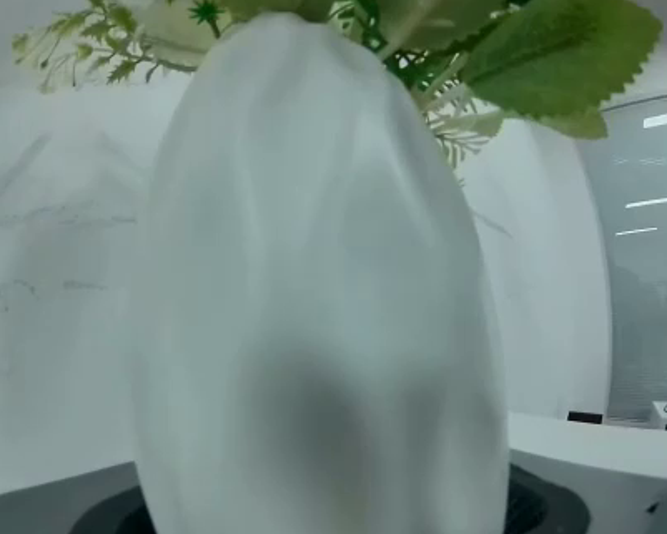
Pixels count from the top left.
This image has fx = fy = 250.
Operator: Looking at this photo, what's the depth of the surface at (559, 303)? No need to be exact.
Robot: around 0.70 metres
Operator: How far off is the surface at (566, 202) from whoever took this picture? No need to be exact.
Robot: around 0.93 metres
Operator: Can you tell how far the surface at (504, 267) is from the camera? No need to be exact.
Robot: around 0.49 metres
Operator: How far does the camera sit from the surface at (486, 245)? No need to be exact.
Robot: around 0.45 metres
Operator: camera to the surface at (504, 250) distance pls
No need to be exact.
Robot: around 0.51 metres
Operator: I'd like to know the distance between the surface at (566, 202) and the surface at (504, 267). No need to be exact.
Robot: around 0.89 metres
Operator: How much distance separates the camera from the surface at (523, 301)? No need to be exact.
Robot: around 0.53 metres
